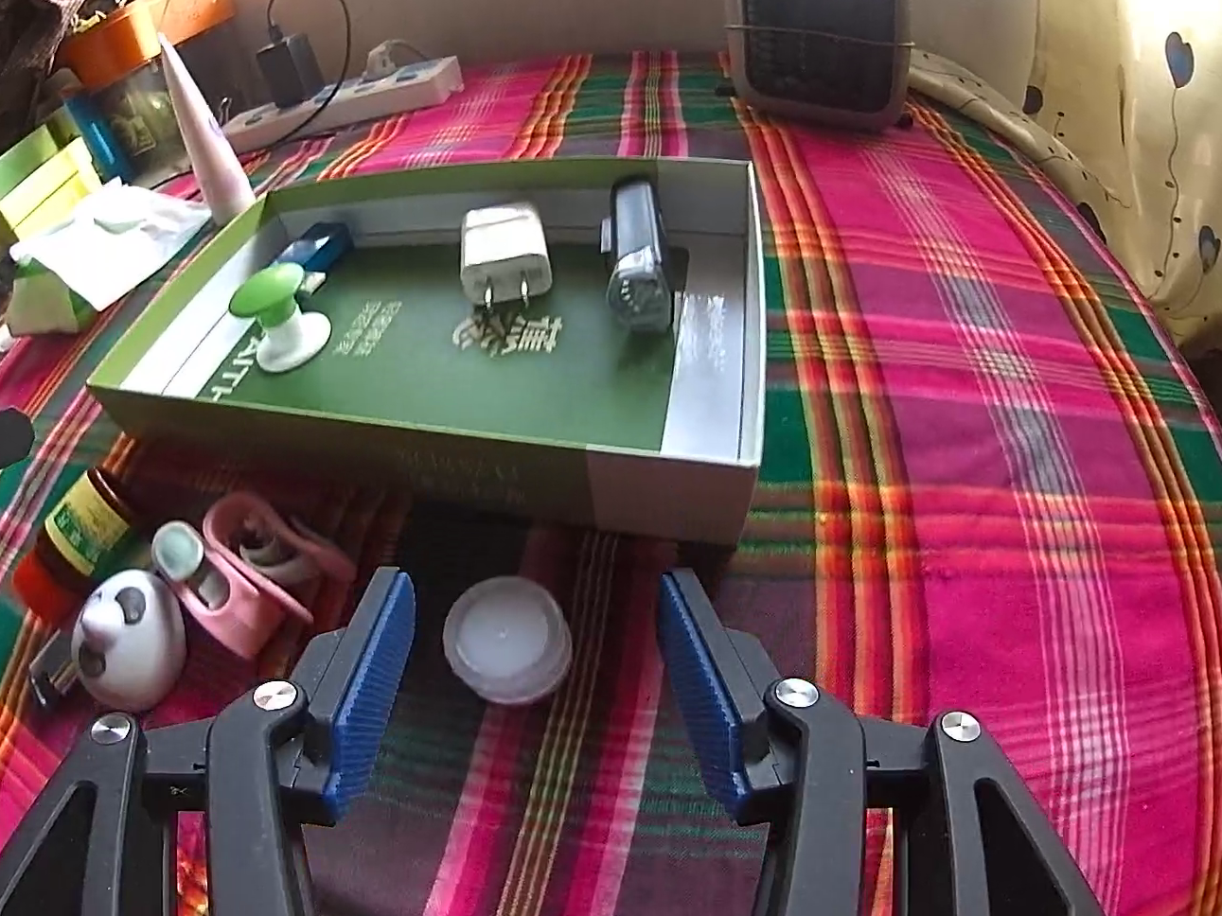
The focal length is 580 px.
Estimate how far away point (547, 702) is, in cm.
12.6
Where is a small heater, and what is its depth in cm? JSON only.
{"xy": [819, 23], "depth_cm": 24.8}
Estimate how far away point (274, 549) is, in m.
0.15
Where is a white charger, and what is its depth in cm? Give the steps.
Position in the image: (504, 250)
Edge pixels: (461, 262), (546, 247)
Apparent span = sqrt((546 - 461)^2 + (262 - 247)^2) = 86 px
Real span: about 3.2 cm
Distance from the camera = focal length * real span / apparent span = 580 * 3.2 / 86 = 21.6 cm
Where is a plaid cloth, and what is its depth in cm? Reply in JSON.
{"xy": [1003, 519], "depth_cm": 12.6}
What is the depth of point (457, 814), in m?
0.11
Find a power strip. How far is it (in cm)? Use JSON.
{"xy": [425, 83], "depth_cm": 40.7}
